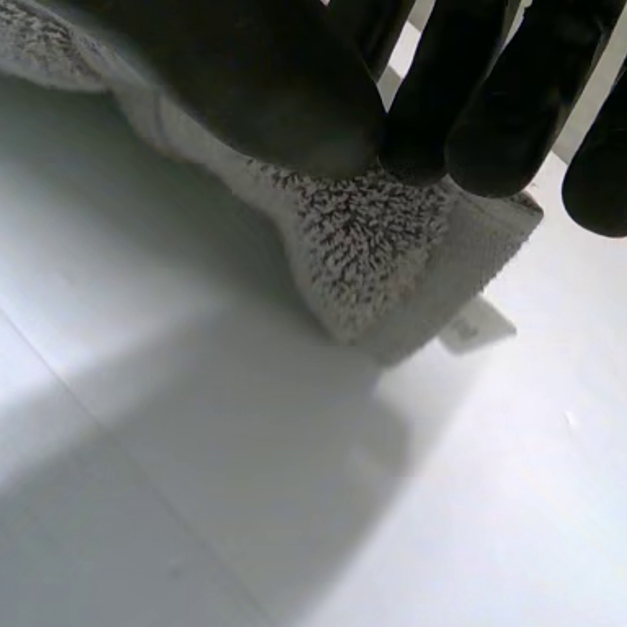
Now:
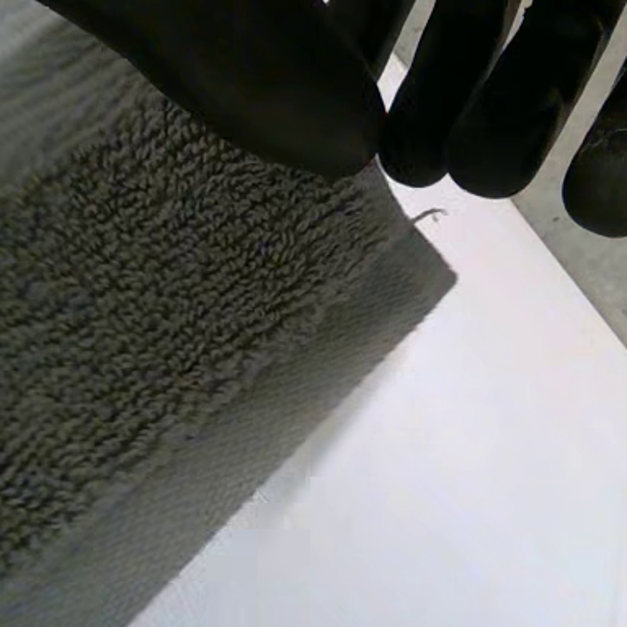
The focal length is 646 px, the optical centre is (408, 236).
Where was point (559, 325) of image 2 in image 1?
out of view
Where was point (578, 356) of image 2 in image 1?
out of view
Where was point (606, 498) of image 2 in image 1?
out of view
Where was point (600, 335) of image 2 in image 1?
out of view
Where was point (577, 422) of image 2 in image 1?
out of view
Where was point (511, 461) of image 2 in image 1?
out of view
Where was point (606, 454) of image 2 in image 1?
out of view
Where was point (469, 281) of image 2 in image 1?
out of view
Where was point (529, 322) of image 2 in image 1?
out of view
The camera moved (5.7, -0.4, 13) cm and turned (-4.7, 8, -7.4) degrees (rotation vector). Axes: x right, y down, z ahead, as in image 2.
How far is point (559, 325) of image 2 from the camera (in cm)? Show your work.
In image 1: out of view, so can't triangulate
Depth by eye ≈ 43.9 cm
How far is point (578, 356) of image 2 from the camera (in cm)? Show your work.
In image 1: out of view, so can't triangulate
Depth by eye ≈ 43.2 cm
